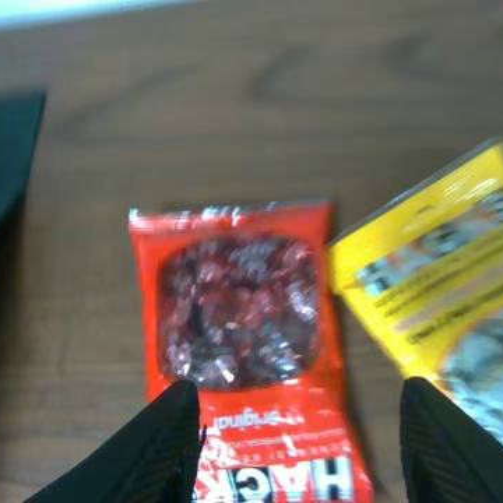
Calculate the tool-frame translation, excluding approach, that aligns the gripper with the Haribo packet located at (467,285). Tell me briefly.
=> It's 8.1 cm right and 3.3 cm down.
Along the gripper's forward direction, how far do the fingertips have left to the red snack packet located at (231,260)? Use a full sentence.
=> The fingertips would come level with the red snack packet located at (231,260) after a forward move of 13.7 cm.
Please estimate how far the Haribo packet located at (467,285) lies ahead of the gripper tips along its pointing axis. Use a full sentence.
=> To be level with the Haribo packet located at (467,285), the gripper must still advance 11.6 cm.
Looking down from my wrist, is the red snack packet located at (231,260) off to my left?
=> yes
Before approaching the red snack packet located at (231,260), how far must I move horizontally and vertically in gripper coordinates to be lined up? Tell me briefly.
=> Move the gripper 3.3 cm left and 3.0 cm down.
